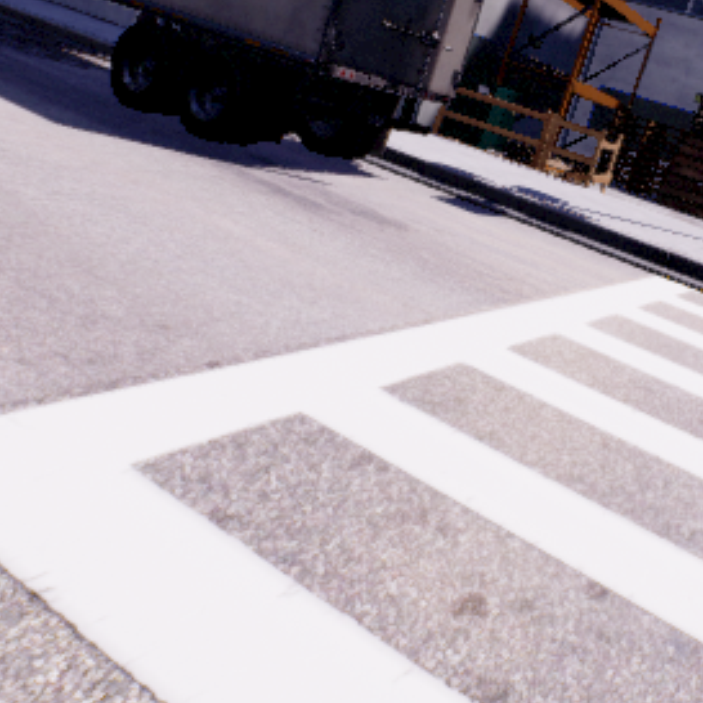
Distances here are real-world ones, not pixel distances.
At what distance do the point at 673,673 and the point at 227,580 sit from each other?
1362mm

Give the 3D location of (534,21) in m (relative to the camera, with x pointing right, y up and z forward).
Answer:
(4.55, 8.26, 19.26)

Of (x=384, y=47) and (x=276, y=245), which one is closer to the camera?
(x=276, y=245)

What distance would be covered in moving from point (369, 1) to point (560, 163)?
11.9 m

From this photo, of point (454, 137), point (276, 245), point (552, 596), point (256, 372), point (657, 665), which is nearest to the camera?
point (657, 665)

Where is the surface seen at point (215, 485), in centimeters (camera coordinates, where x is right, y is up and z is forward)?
(-42, -42, 299)

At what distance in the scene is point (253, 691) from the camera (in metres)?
2.19

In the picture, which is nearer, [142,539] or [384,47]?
[142,539]

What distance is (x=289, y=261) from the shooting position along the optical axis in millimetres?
5805

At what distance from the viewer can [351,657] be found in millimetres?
2361

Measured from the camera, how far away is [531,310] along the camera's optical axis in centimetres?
629

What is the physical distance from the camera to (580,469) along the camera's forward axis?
3.78m

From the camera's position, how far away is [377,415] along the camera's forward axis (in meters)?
3.80

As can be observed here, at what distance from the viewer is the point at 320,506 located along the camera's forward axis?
9.88ft

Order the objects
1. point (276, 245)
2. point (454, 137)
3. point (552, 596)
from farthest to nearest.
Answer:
point (454, 137), point (276, 245), point (552, 596)

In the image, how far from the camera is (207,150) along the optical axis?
9.08m

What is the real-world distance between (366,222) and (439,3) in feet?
9.50

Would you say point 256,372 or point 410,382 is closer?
point 256,372

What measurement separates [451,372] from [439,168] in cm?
755

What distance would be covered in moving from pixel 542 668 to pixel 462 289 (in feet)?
13.5

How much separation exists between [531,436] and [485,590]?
4.48ft

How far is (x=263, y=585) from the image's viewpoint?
2.56m

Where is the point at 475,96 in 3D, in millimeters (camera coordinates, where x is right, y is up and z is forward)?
(2605, 5377, 16639)
